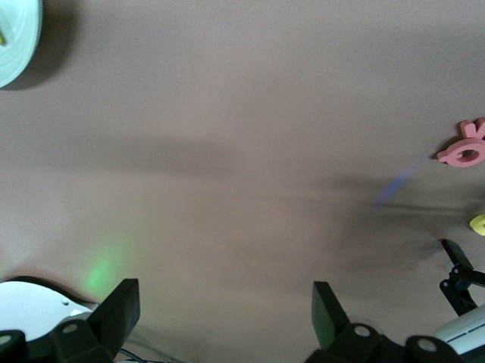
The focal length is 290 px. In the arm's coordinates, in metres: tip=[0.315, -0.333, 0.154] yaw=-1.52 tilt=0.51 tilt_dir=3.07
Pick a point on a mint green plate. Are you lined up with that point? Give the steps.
Mint green plate: pixel (20, 15)
Where the gripper would land: (244, 155)
Offset right in the picture ≈ -0.172 m
Offset up in the picture ≈ 0.127 m
Picture right, in the arm's axes = (cos(yaw), sin(yaw)) = (cos(-1.52), sin(-1.52)) = (0.051, -0.999)
Picture up, in the arm's axes = (-sin(yaw), cos(yaw)) = (0.999, 0.051)
Move = offset right · picture right + offset up · picture up = -0.172 · (0.051, -0.999) + 0.127 · (0.999, 0.051) = (0.118, 0.178) m
Target = tip + move = (0.315, -0.333) + (0.118, 0.178) = (0.433, -0.155) m
Length of the move = √(0.118² + 0.178²) = 0.214 m
Lined up (within 0.02 m)? 0.214 ≥ 0.02, so no
